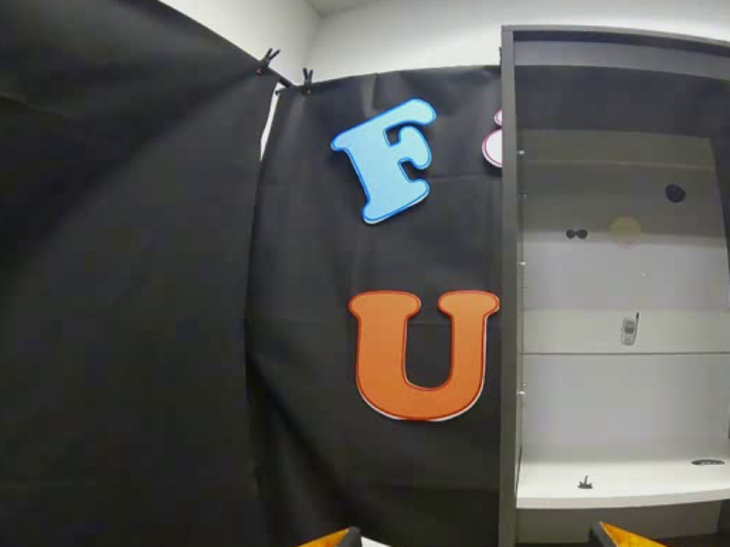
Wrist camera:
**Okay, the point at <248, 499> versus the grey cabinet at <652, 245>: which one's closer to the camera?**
The grey cabinet at <652, 245>.

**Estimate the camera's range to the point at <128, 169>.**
801 mm.

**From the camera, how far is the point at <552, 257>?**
635 mm.

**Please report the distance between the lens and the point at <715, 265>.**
536 mm.

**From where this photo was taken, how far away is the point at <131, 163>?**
804 mm.

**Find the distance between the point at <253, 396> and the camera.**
957 mm.

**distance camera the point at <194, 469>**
803 mm.

